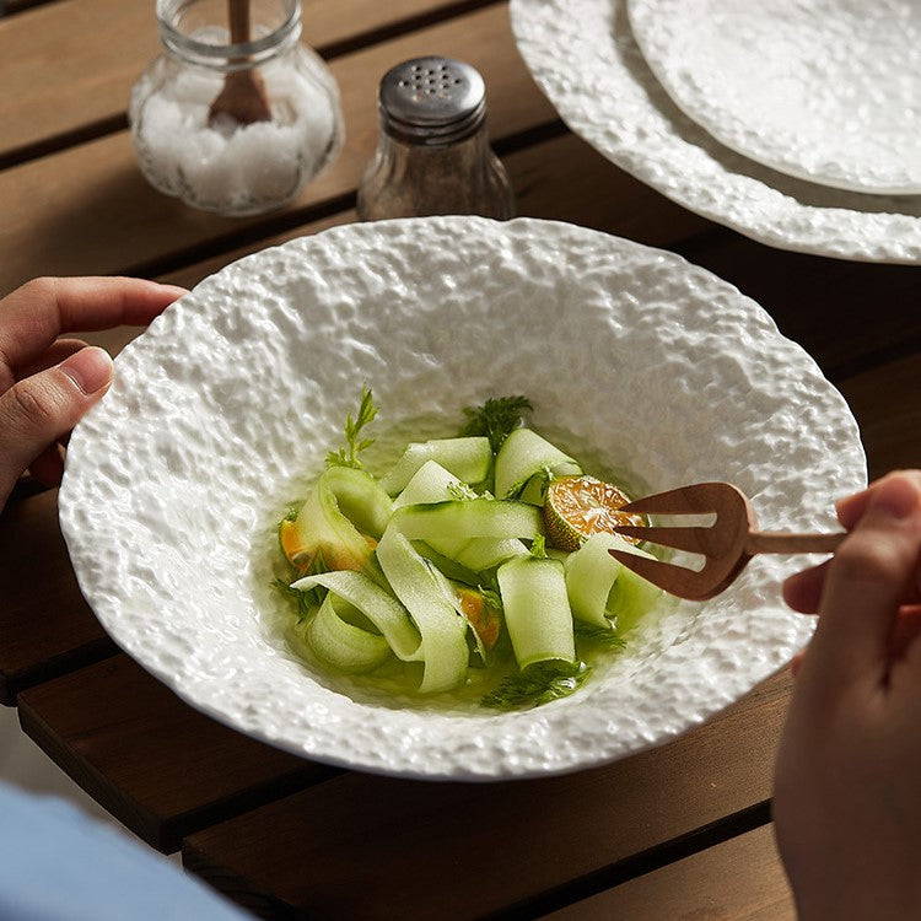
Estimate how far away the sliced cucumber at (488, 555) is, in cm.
77.9
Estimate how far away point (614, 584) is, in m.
0.77
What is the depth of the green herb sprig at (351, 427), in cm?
82.5
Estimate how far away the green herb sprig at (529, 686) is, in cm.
75.0
